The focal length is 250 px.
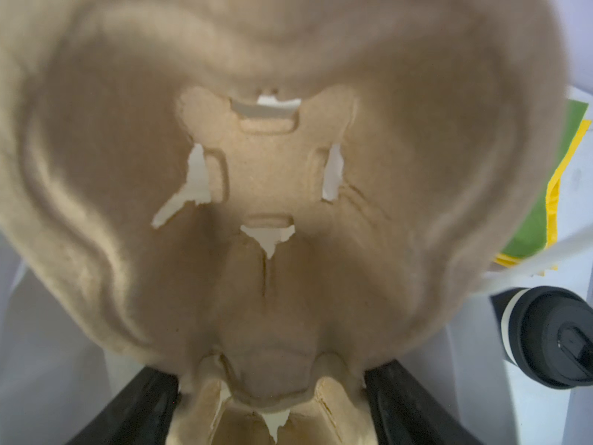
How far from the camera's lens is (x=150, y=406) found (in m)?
0.066

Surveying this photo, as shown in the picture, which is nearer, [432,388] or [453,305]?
[453,305]

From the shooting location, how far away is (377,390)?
0.075m

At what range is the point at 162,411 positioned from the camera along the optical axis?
0.067 meters

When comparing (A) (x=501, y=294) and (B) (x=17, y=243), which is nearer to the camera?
(B) (x=17, y=243)

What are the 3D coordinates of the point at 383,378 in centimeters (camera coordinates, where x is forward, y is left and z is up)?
(7.8, -2.5, -4.3)

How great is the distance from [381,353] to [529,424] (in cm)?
48.6

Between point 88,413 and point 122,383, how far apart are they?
0.049m

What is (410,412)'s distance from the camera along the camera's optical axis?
68 mm

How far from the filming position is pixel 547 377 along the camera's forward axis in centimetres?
25.9

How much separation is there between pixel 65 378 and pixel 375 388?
1.215 ft

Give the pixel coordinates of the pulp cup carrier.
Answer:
(264, 173)

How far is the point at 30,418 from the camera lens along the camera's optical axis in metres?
0.257

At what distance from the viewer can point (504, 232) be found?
0.068 m

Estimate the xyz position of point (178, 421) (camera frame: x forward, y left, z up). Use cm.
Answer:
(7.1, 3.5, -5.5)

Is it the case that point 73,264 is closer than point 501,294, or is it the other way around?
point 73,264

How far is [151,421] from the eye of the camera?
66 mm

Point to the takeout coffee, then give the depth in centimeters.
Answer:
[565,338], 26.1 centimeters

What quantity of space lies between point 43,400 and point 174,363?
13.85 inches
